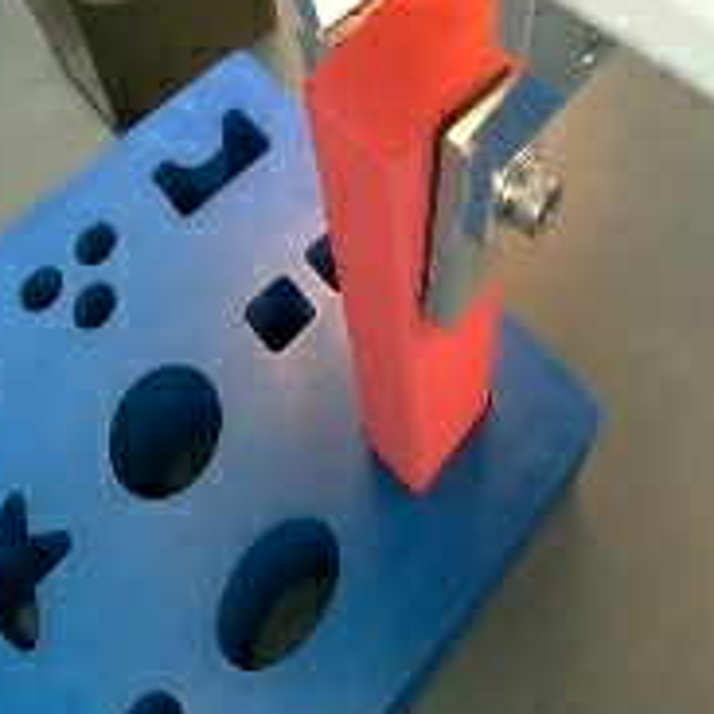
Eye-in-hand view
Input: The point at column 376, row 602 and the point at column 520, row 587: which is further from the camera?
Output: The point at column 520, row 587
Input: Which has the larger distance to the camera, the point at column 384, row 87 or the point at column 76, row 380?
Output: The point at column 76, row 380
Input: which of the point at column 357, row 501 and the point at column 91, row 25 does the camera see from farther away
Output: The point at column 91, row 25
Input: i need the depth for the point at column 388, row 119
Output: Approx. 12.5 cm
